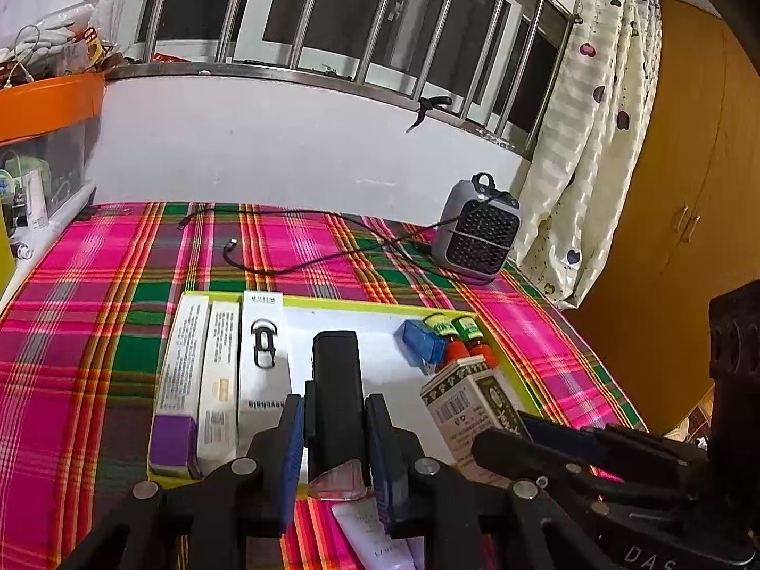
The distance from the camera to the slim bottle at (336,381) is 12.4 cm.
The physical width of the slim bottle at (336,381) comes out to 1.9 cm.
